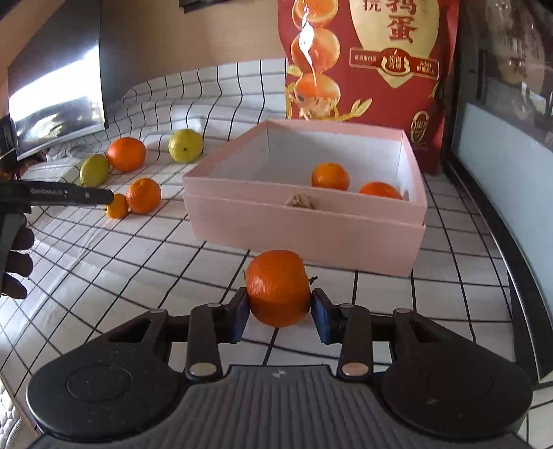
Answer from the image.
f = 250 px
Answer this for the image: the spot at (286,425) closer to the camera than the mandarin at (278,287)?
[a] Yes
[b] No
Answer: a
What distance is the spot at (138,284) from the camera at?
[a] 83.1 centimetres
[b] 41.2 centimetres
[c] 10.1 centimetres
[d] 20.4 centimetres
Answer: d
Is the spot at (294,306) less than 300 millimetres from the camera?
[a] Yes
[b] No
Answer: a
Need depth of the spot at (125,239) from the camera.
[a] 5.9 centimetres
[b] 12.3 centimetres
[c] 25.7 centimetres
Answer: c
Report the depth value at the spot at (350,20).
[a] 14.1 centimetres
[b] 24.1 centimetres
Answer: b
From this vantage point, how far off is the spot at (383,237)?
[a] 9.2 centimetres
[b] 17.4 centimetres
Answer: b
